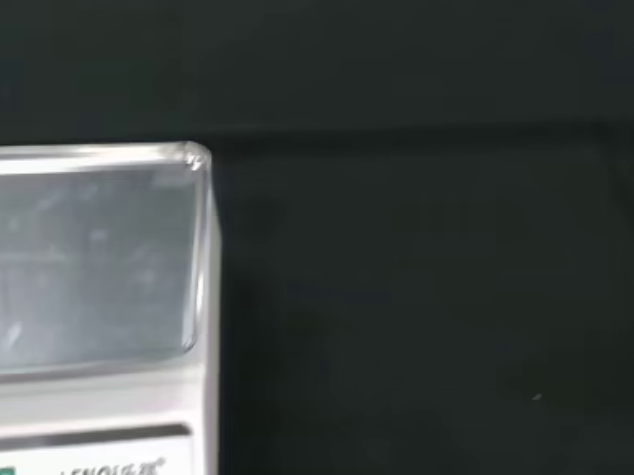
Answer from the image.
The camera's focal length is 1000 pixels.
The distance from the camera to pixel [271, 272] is 0.600 m.
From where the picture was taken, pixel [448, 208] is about 0.642 m away.
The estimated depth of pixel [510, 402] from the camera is 0.527 m.
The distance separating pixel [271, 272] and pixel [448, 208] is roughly 0.126 m.
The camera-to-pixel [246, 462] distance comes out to 0.501 m.
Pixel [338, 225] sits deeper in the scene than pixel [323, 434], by 0.119 m.
